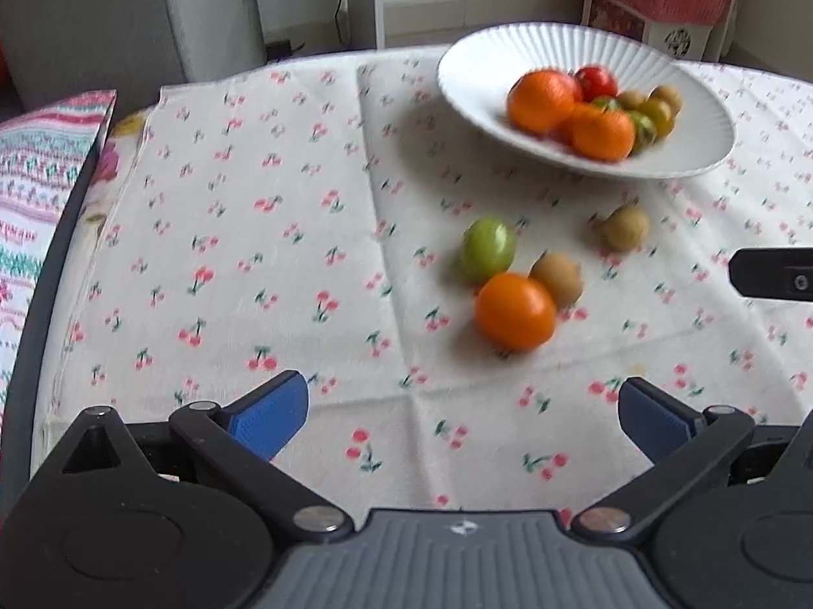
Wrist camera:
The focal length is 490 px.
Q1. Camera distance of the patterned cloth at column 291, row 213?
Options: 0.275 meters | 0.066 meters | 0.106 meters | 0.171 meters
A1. 0.275 meters

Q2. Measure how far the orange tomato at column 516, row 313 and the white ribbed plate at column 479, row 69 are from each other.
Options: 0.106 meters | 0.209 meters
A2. 0.209 meters

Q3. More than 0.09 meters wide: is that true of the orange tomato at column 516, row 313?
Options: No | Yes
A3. No

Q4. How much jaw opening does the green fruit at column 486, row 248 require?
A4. 0.027 meters

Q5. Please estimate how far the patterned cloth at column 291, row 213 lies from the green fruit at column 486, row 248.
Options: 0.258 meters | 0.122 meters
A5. 0.122 meters

